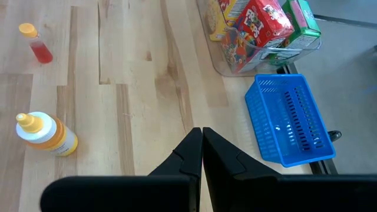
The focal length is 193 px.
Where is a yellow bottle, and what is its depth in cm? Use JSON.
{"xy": [44, 135], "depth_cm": 17.5}
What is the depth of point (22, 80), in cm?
27.0
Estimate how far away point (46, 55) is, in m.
0.279
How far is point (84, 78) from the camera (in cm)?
29.7
